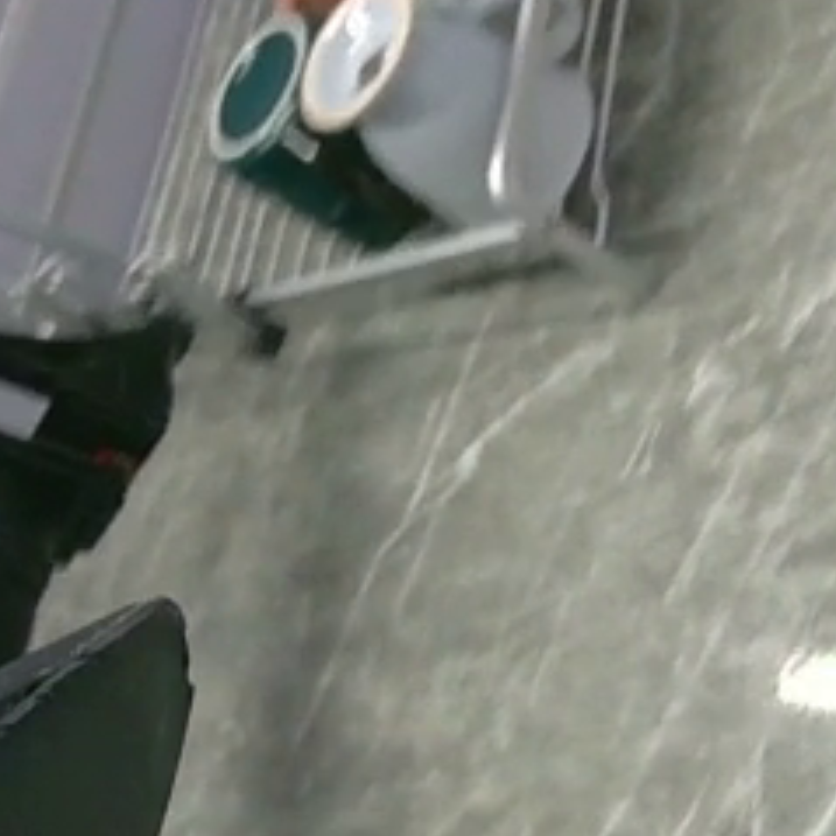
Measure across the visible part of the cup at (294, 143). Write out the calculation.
Real size ≈ 10.0 cm
Endpoints: (238, 56), (357, 242)
Size in the image = √((357 − 238)² + (242 − 56)²) = 221 px
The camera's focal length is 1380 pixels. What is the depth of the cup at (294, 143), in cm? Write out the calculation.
Depth = focal length × real size / size in the image = 1380 × 10.0 / 221 = 62.4 cm
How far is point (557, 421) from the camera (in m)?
0.61
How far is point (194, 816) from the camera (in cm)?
70.0
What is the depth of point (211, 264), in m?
0.87
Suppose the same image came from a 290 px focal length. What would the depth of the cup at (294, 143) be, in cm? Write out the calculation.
Depth = focal length × real size / size in the image = 290 × 10.0 / 221 = 13.1 cm
